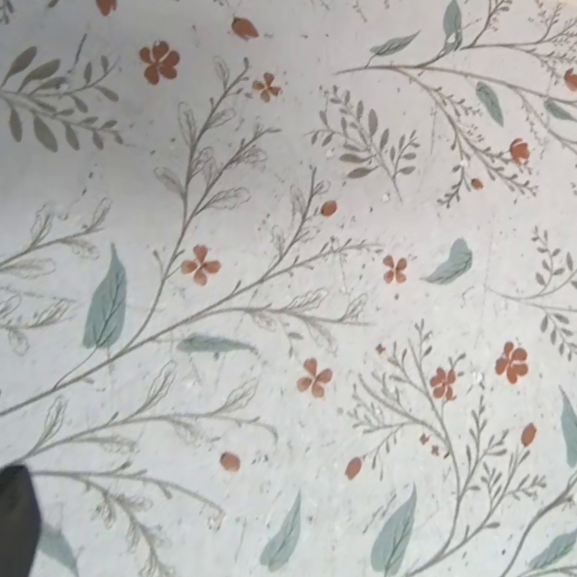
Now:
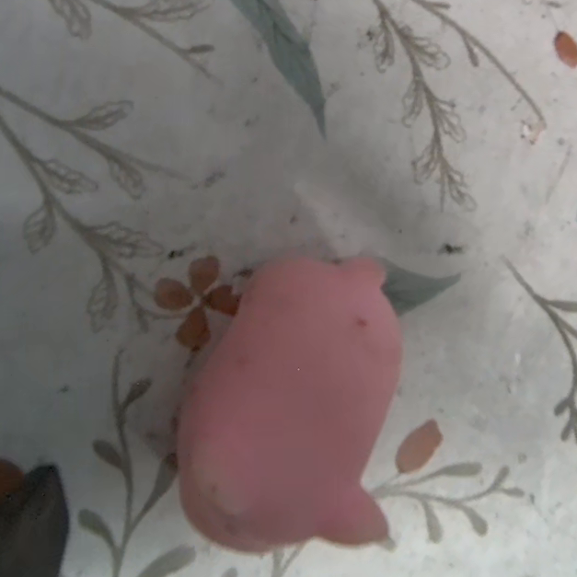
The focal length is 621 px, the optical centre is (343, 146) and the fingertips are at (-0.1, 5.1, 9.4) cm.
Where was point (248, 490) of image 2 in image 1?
out of view
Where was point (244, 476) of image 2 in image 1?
out of view
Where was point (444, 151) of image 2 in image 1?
[158, 558]
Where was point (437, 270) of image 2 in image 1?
out of view
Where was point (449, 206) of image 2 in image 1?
out of view
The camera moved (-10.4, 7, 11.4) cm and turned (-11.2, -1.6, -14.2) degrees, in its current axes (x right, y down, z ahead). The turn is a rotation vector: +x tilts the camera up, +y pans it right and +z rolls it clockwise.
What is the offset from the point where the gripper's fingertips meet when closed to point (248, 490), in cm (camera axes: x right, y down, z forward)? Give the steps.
In image 1: out of view, so can't triangulate
Depth ~ 8.9 cm
Right of the camera ~ -1.4 cm
Down from the camera ~ 4.6 cm
From the fingertips = (right, down, depth) - fingertips = (-1.4, 4.6, 8.9) - (-0.1, 5.1, 9.4) = (-1.3, -0.5, -0.5) cm
Is that point where the fingertips would close? yes
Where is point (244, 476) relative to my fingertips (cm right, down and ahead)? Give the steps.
In image 1: out of view, so can't triangulate
Depth ~ 8.9 cm
Right of the camera ~ -1.4 cm
Down from the camera ~ 4.4 cm
From the fingertips = (right, down, depth) - fingertips = (-1.4, 4.4, 8.9) - (-0.1, 5.1, 9.4) = (-1.3, -0.7, -0.5) cm
Is that point where the fingertips would close? yes
